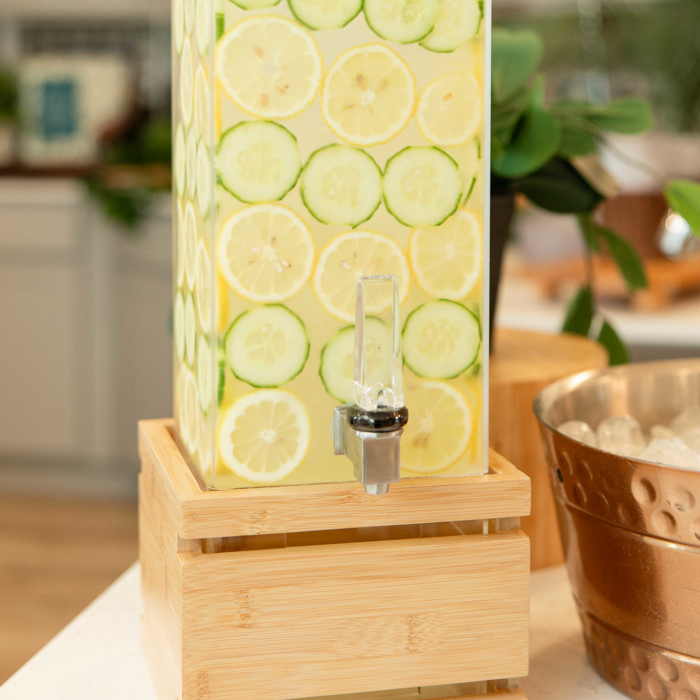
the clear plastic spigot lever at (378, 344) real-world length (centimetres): 7.4
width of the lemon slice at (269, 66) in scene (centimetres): 6.0
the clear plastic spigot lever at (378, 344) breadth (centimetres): 2.5
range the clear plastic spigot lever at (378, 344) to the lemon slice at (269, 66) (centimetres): 16.5
